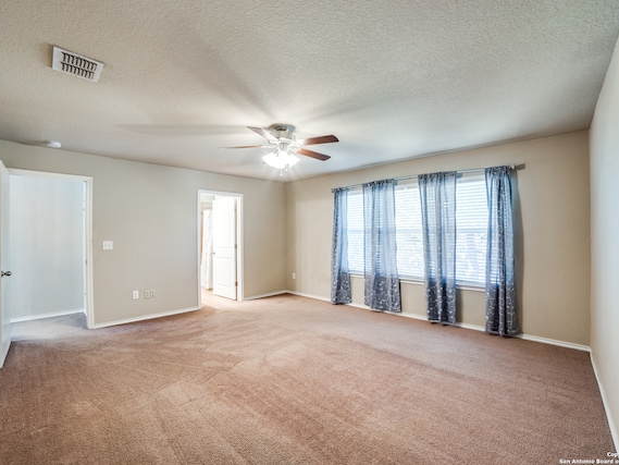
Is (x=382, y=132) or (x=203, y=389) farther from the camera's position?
(x=382, y=132)

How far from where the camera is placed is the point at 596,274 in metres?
2.85

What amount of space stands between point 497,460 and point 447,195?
329 cm

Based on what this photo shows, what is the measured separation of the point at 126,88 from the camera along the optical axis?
2346mm

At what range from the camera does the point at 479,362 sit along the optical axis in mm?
3136

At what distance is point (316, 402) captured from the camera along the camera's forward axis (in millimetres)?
2368

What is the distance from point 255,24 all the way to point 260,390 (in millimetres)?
2592

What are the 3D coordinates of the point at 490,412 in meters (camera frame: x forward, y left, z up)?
(2.26, -1.31, -1.31)

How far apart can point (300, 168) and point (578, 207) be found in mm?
3745

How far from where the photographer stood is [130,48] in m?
1.85

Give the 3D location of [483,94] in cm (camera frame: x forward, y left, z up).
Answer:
(255, -143, 114)

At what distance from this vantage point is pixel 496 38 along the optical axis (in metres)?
1.82

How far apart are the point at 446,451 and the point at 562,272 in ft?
9.26

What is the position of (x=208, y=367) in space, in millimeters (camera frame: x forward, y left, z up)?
(2977, 987, -1315)

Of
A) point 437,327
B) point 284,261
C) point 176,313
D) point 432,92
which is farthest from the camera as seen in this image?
point 284,261

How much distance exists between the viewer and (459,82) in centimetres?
234

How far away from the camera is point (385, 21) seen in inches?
65.2

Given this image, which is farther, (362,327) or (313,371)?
(362,327)

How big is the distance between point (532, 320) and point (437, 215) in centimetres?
171

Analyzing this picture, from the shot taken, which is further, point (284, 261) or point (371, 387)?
point (284, 261)

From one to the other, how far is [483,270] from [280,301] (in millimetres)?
3501

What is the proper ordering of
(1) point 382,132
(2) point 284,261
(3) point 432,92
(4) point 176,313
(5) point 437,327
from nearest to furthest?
1. (3) point 432,92
2. (1) point 382,132
3. (5) point 437,327
4. (4) point 176,313
5. (2) point 284,261

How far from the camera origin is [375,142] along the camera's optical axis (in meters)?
3.85
